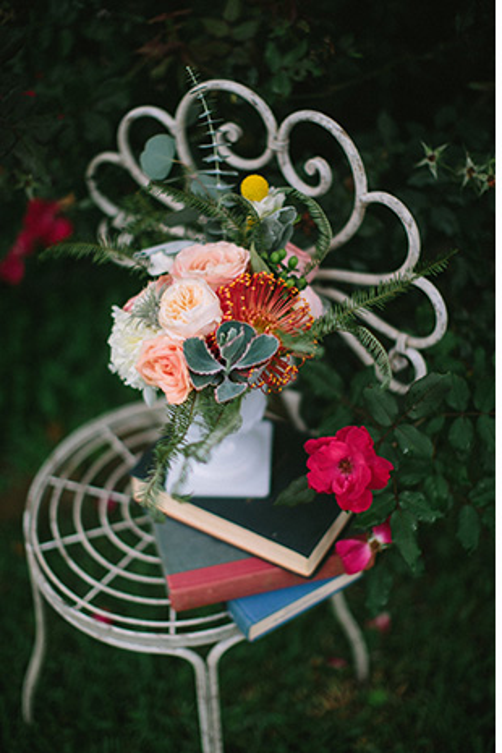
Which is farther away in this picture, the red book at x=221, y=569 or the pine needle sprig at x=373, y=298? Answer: The red book.
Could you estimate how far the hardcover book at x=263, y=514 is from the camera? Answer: 33.6 inches.
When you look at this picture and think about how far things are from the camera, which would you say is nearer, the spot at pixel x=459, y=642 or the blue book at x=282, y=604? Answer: The blue book at x=282, y=604.
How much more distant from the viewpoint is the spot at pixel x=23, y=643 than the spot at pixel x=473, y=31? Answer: 10.9 inches.
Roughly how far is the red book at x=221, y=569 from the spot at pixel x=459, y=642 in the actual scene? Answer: 19.0 inches.
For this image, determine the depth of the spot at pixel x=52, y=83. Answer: 38.2 inches.
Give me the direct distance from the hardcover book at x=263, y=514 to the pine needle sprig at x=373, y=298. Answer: 9.7 inches.
